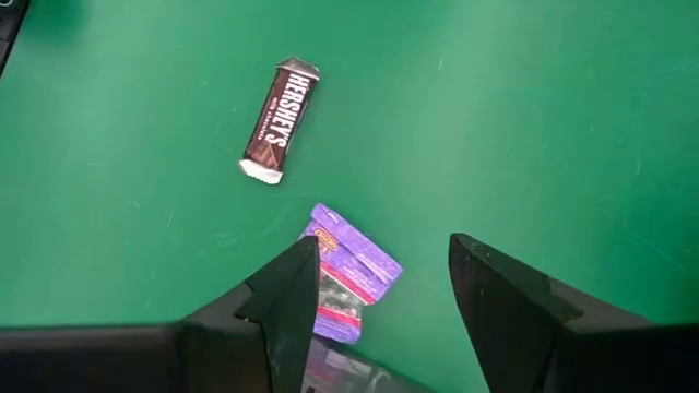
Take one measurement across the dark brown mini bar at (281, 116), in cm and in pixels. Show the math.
Real size ≈ 8.7 cm
Opposite edges: (257, 178), (303, 62)
Size in pixels = √((303 − 257)² + (178 − 62)²) = 125 px
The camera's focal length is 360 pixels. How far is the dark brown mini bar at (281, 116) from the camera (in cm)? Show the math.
Depth = focal length × real size / size in pixels = 360 × 8.7 / 125 = 25.1 cm
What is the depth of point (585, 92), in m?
0.252
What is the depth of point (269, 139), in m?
0.242
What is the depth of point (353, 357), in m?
0.236
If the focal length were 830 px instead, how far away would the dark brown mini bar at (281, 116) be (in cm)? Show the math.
Depth = focal length × real size / size in pixels = 830 × 8.7 / 125 = 57.8 cm
